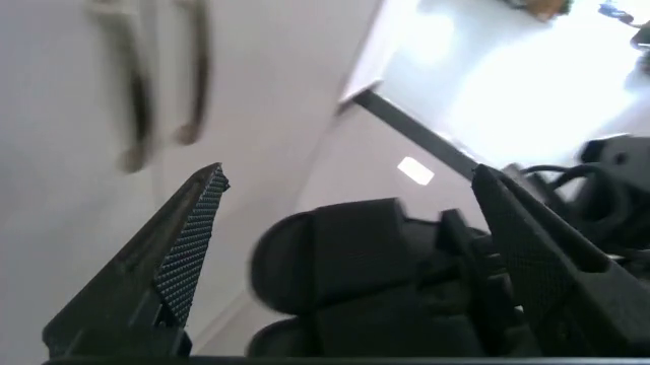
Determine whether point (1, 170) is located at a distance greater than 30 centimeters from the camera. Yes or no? no
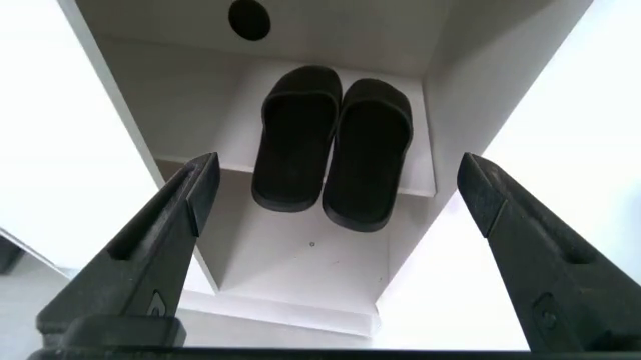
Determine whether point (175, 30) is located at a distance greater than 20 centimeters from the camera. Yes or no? yes
